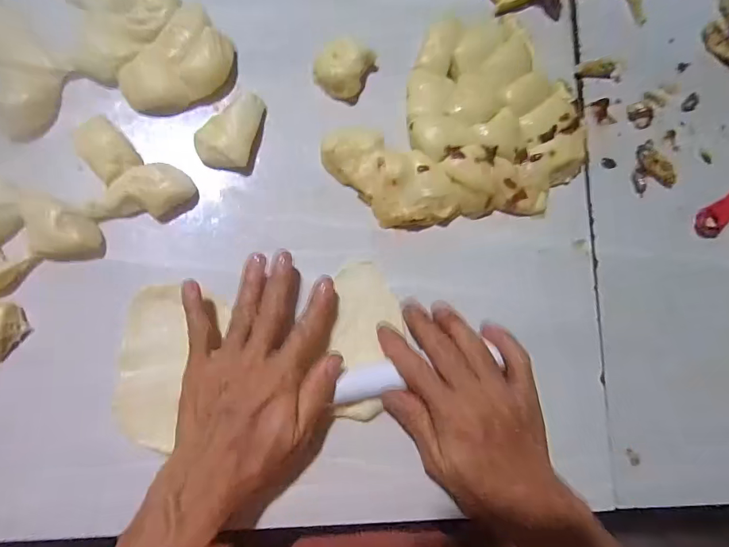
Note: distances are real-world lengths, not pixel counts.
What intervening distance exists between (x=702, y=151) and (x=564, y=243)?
160mm

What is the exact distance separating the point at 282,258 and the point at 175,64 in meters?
0.18

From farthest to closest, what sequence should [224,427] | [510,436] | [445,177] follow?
[445,177] > [510,436] > [224,427]

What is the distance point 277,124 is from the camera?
539 mm

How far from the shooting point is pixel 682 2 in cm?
43.4

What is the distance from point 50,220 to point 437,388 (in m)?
0.30

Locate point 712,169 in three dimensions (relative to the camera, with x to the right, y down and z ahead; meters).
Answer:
(0.309, -0.093, 0.419)

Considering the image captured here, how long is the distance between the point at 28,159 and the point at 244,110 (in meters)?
0.18

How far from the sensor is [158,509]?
245 mm

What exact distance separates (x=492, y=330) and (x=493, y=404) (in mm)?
60

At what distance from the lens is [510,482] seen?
288 millimetres

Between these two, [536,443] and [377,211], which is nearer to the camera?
[536,443]

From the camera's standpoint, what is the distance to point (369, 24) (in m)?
0.50

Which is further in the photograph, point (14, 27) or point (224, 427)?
point (14, 27)

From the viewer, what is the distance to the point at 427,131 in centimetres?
35.3

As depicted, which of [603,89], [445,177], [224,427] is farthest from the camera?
[603,89]

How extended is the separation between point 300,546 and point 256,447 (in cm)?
19.6

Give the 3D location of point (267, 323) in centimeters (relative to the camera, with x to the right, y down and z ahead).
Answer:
(-7.0, 3.6, 29.9)

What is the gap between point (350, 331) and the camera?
13.53 inches

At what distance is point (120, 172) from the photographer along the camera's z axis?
1.028 feet

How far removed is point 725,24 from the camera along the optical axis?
1.436 ft

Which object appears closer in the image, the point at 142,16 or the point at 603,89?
the point at 142,16

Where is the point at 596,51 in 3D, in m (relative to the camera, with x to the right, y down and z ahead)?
(0.207, -0.201, 0.413)
